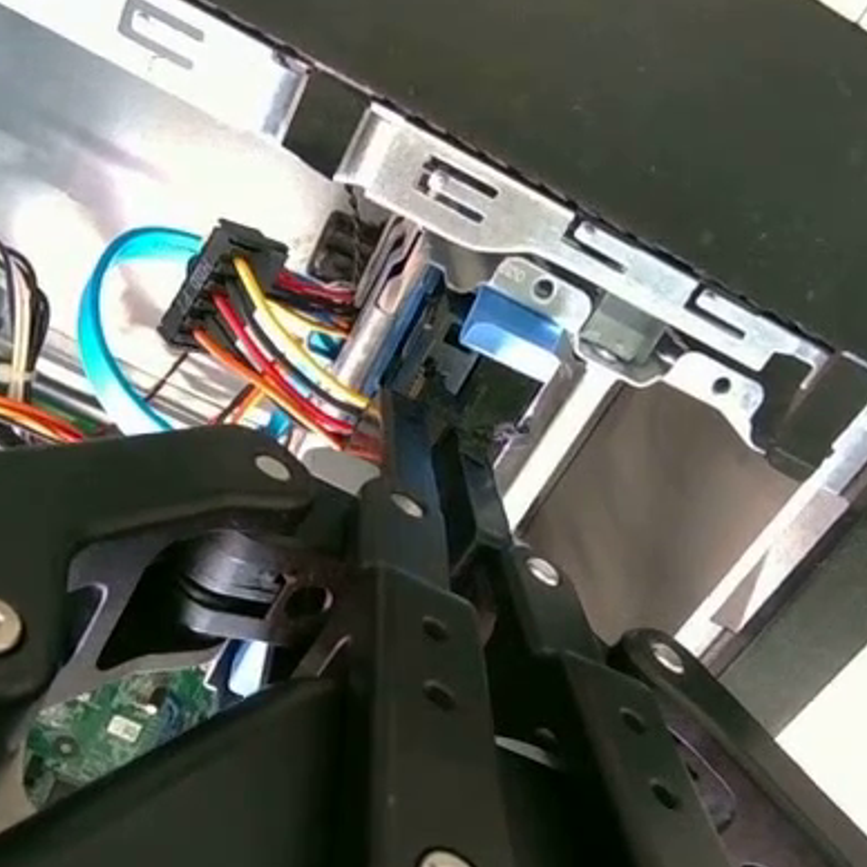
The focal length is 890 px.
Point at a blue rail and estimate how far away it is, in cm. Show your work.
Location: (501, 320)
Edges: (467, 312), (557, 357)
Apparent span = √((557 - 467)² + (357 - 312)²) = 101 px
Real span ≈ 1.7 cm
Distance from the camera = focal length · real span / apparent span = 890 · 1.7 / 101 = 15.0 cm
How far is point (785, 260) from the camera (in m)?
0.128
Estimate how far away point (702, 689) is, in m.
0.113
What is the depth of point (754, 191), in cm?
12.4
